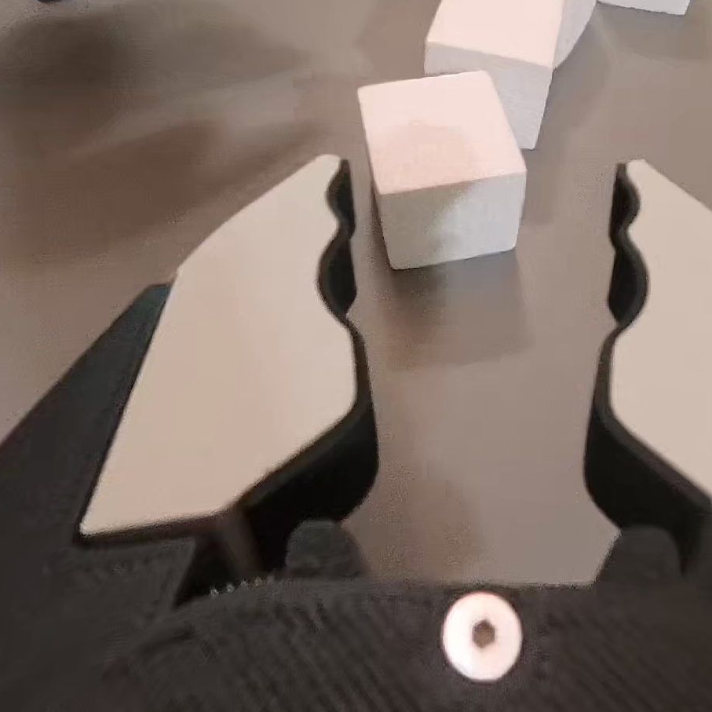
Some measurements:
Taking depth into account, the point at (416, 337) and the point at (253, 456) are 153 mm apart.
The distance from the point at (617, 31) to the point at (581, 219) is 124 mm.
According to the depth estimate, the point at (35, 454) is 81 mm from the camera.
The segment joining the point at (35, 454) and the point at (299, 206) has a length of 52 mm.
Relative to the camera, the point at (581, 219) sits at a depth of 236 mm.
